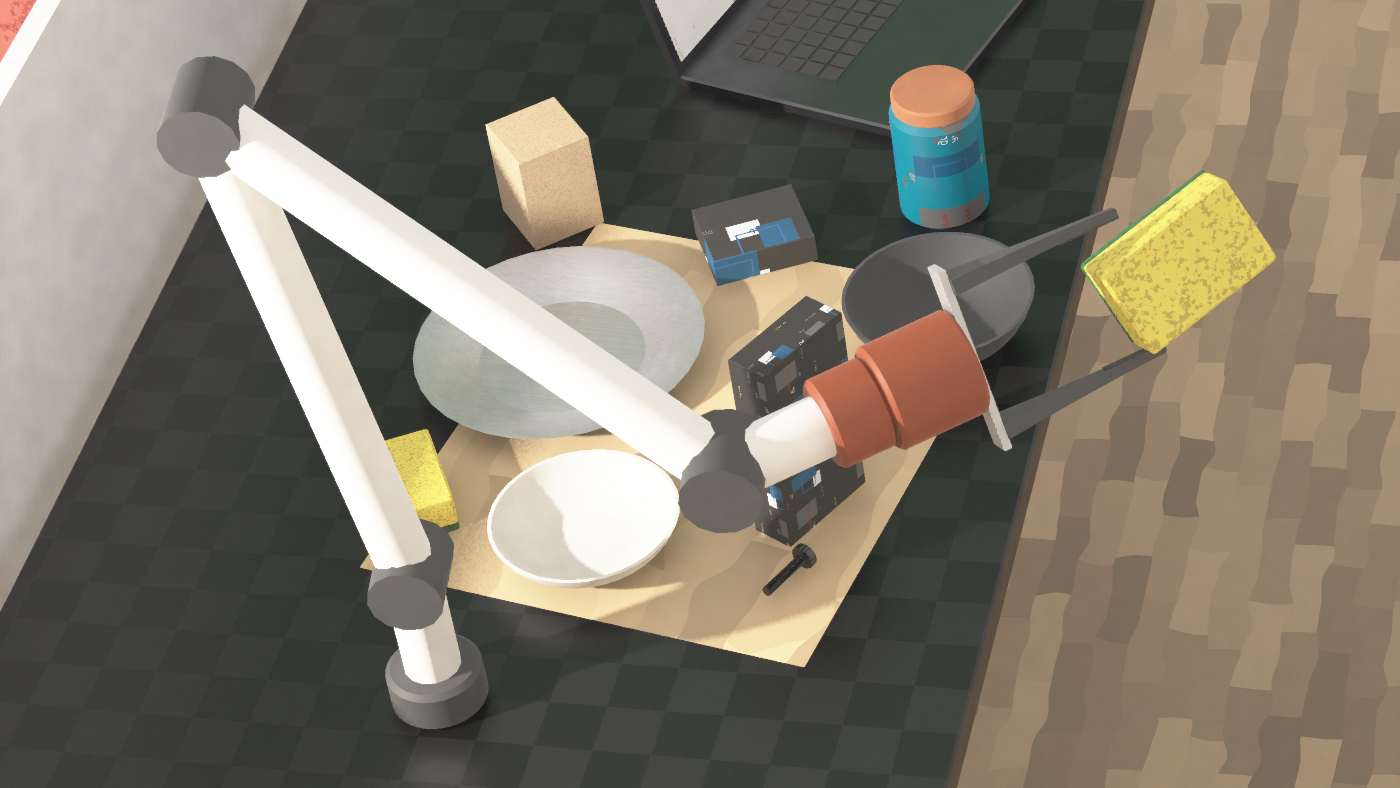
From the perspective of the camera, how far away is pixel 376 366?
328.6 cm

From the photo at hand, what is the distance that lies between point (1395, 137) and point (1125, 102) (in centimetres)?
121.8

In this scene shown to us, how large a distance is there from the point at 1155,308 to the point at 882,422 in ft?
0.651

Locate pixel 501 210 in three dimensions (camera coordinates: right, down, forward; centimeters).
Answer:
(-16.6, -15.3, 341.8)

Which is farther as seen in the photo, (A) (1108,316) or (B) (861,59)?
(A) (1108,316)

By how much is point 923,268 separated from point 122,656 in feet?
2.303

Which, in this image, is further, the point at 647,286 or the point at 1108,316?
the point at 1108,316

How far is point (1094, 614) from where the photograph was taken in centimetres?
407.8

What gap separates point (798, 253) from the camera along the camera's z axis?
3.304 meters

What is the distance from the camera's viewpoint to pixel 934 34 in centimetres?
350.4

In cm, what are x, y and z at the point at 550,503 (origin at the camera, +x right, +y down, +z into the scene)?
(-11.4, 8.3, 311.9)

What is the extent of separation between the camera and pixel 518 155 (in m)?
3.320

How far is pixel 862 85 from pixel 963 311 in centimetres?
30.8

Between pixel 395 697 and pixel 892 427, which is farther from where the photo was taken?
pixel 395 697

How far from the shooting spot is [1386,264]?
14.506 feet

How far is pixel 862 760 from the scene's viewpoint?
2888 millimetres

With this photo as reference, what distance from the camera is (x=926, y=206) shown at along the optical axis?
330.3 cm

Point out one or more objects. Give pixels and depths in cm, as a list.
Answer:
- plate (590,301): 330.5 cm
- bowl (911,294): 324.7 cm
